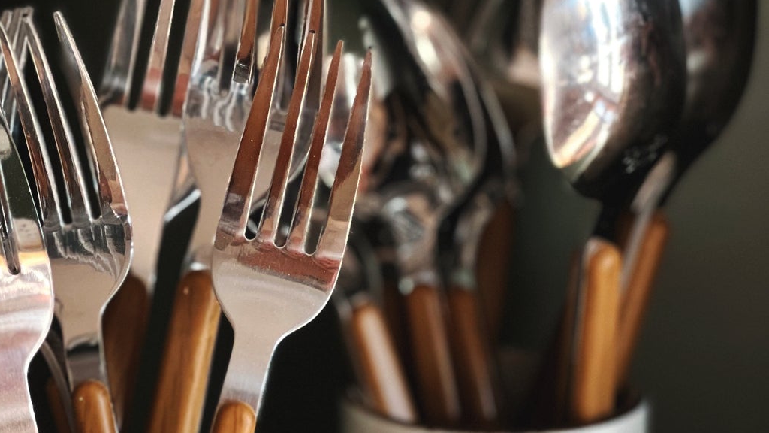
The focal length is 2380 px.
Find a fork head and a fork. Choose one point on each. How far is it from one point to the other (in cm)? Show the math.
Fork head: at (296, 236), depth: about 51.4 cm
Fork: at (211, 171), depth: about 55.1 cm
Difference in the image plane: about 2.5 cm
Depth difference = 55.1 - 51.4 = 3.7 cm
Total distance = sqrt(difference in the image plane^2 + depth difference^2) = sqrt(2.5^2 + 3.7^2) = 4.5 cm
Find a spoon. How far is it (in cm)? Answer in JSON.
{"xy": [609, 72], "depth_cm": 57.6}
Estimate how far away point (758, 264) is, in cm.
68.1
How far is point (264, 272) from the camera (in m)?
0.52
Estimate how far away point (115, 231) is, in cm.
52.7
